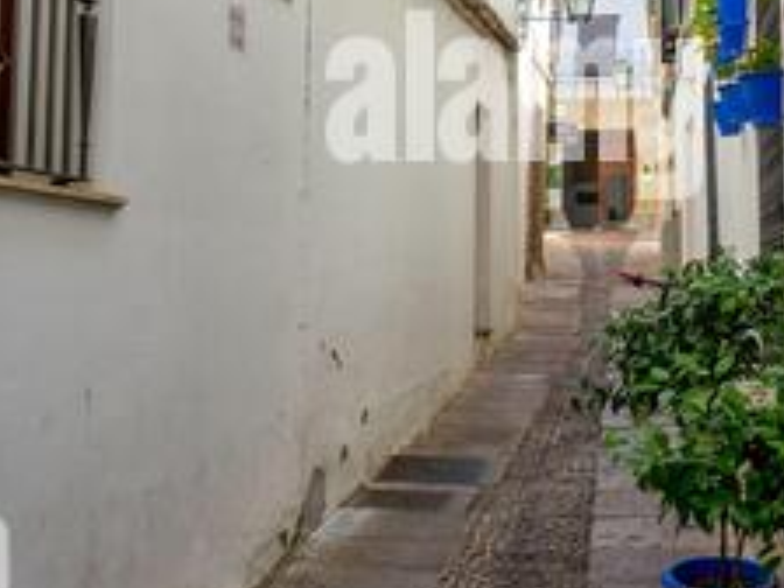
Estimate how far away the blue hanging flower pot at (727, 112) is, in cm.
665.2
